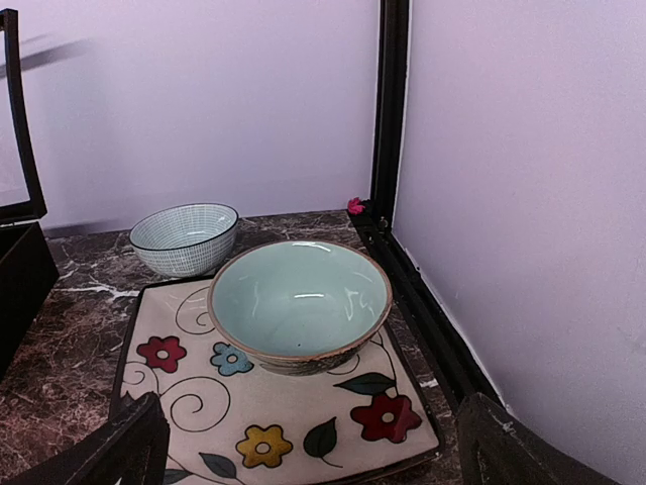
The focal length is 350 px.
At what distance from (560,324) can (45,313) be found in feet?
1.568

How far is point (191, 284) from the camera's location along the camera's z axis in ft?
1.027

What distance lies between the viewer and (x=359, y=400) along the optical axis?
8.49 inches

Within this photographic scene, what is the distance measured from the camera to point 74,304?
12.06 inches

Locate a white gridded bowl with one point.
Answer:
[185,236]

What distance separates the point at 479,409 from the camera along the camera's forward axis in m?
0.084

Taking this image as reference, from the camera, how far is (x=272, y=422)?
0.203 m

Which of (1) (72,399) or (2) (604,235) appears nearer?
(2) (604,235)

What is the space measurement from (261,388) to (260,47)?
0.384 m

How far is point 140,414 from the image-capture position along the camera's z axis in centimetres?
7.9

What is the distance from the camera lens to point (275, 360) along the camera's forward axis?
17.9 centimetres

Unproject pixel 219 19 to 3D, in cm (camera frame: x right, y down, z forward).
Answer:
(-11.6, -27.5, 35.5)

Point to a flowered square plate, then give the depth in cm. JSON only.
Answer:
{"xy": [203, 405], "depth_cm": 21.2}

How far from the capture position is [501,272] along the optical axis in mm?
276

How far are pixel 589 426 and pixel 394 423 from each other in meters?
0.146

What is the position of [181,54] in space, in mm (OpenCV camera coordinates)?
(-165, -237, 367)

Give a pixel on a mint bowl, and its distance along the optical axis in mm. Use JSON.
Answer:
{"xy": [299, 303], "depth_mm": 258}

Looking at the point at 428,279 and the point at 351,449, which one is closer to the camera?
the point at 351,449

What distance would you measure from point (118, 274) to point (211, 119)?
0.748 feet

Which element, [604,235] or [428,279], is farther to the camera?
[428,279]
